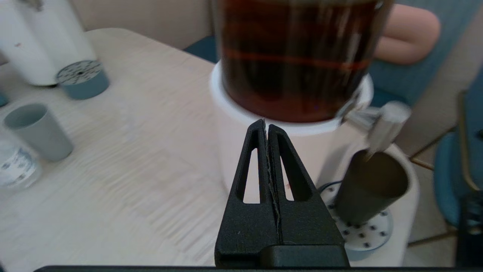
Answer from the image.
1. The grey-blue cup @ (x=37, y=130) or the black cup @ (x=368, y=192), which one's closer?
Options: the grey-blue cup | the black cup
the black cup
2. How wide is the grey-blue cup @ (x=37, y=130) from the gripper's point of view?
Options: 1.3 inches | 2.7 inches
2.7 inches
